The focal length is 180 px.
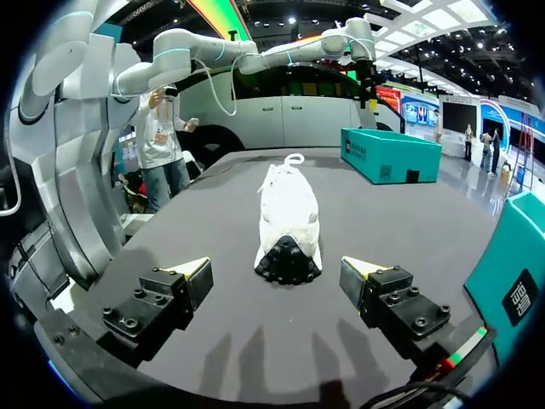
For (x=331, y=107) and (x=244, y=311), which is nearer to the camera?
(x=244, y=311)

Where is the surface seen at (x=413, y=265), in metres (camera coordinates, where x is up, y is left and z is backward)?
(-0.105, -0.212, -0.200)

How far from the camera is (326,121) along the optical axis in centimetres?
243.2

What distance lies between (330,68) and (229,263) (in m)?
2.871

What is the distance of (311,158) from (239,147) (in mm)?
2095

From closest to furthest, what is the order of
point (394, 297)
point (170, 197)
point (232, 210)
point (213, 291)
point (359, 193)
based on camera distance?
1. point (394, 297)
2. point (213, 291)
3. point (232, 210)
4. point (359, 193)
5. point (170, 197)

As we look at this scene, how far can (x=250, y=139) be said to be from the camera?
264.1 centimetres

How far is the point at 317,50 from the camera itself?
0.532m

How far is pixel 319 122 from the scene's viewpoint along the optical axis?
8.031ft

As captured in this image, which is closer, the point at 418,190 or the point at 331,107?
the point at 418,190

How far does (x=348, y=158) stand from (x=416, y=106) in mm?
7450

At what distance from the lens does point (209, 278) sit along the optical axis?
112 millimetres

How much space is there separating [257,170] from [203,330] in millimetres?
590

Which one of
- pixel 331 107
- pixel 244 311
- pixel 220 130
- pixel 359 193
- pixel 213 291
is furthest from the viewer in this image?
pixel 220 130

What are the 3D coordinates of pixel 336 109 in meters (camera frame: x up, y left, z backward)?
(1.289, -0.923, -2.334)

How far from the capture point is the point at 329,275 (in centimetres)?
22.0

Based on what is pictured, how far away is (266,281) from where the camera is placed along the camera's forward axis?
22.0cm

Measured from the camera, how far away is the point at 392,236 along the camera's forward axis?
270 mm

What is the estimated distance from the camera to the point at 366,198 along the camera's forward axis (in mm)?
408

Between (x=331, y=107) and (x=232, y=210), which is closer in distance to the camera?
(x=232, y=210)

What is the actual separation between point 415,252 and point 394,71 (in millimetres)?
7911

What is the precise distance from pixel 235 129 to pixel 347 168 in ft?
7.576

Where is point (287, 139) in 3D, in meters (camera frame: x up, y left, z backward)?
(0.863, -0.197, -2.612)
